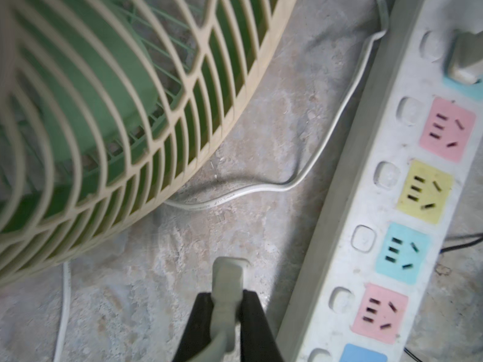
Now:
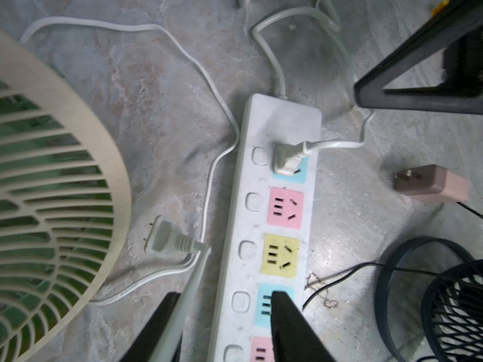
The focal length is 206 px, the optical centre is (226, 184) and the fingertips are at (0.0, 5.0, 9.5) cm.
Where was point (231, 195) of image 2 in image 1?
[355, 106]
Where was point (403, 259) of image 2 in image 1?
out of view
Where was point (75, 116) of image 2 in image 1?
out of view
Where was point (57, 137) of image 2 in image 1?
out of view
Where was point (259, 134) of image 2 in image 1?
[439, 12]
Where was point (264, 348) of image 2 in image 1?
[379, 300]
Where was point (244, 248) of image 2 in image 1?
[384, 170]
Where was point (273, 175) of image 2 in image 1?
[442, 80]
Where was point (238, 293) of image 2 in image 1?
[362, 227]
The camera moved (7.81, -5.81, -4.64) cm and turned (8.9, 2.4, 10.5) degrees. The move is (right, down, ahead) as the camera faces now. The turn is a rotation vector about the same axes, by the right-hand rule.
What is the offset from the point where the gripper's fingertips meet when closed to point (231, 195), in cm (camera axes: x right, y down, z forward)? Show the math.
Match in image 1: (355, 106)
Lens distortion: small
Corrected for the turn = (355, 106) rotated by (-8.9, -2.4, -10.5) degrees = (325, 123)
Disparity in x = 325 - 231 = 94 px
Pixels from centre = 325 - 226 = 99 px
Depth = (focal length * move right - pixels from centre * move ahead) / disparity = (206 * 7.81 - 99 * (-4.64)) / 94 = (1608.86 - (-459.36)) / 94 = 2068.22 / 94 = 22.0 cm
Right of the camera ≈ 0.5 cm
Down from the camera ≈ 1.0 cm
Offset = (right, down, depth) - fingertips = (0.5, 1.0, 22.0) - (0.0, 5.0, 9.5) = (0.5, -4.0, 12.5) cm
Between the fingers? no
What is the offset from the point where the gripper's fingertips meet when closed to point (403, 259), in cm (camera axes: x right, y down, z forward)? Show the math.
Match in image 1: out of view, so can't triangulate
Estimated depth ≈ 22.3 cm
Right of the camera ≈ 19.3 cm
Down from the camera ≈ 7.6 cm
Offset = (right, down, depth) - fingertips = (19.3, 7.6, 22.3) - (0.0, 5.0, 9.5) = (19.3, 2.6, 12.8) cm
Between the fingers? no
